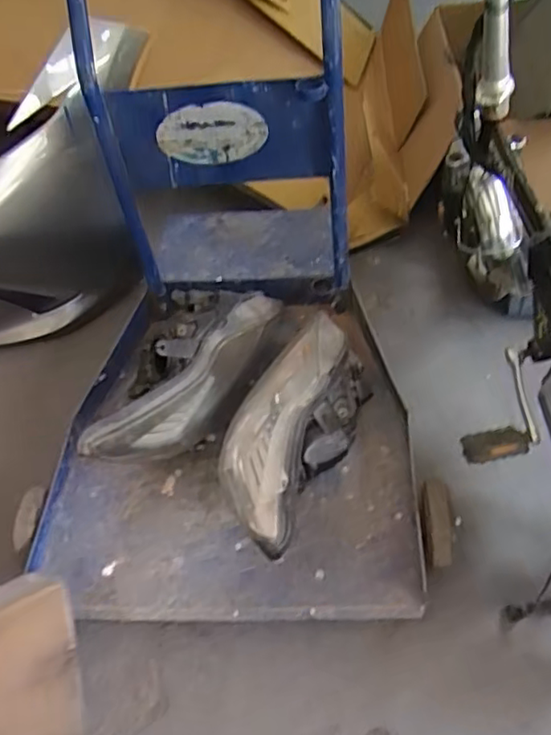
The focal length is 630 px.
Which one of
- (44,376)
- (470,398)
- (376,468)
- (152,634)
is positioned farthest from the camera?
(44,376)

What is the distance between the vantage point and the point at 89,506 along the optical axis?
1192mm

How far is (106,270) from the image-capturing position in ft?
5.141

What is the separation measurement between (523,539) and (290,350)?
58.2 centimetres

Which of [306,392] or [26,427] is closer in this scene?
[306,392]

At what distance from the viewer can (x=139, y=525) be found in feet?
3.790

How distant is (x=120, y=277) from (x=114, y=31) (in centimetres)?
55.3

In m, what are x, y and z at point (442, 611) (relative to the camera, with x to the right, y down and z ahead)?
(0.288, 0.418, 1.070)

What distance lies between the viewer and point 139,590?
3.540 ft

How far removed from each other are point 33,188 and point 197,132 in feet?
1.506

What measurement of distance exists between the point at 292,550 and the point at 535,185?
44.27 inches

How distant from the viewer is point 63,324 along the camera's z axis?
1584mm

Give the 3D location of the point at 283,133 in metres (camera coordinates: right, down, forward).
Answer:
(0.016, -0.426, 1.135)

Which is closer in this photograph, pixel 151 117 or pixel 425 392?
pixel 151 117

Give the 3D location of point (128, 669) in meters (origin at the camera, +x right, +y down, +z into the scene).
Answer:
(-0.239, 0.492, 1.036)

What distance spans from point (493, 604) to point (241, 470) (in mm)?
490

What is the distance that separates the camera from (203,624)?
1067 mm

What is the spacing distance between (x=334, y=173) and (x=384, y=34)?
3.851 ft

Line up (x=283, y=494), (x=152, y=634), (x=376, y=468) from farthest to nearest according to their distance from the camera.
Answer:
(x=376, y=468) > (x=152, y=634) > (x=283, y=494)

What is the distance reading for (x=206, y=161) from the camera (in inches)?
47.00

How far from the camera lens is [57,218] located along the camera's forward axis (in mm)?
1449

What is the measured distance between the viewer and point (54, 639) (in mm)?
965

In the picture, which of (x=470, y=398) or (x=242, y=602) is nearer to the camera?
(x=242, y=602)
